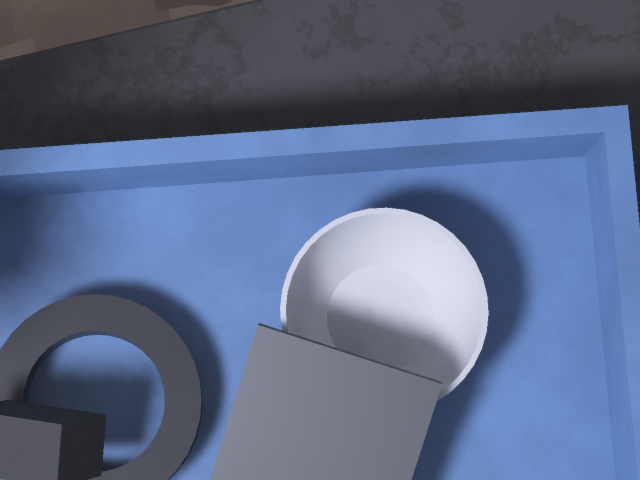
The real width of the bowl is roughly 0.11 m.
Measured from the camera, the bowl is 1.23 m away.
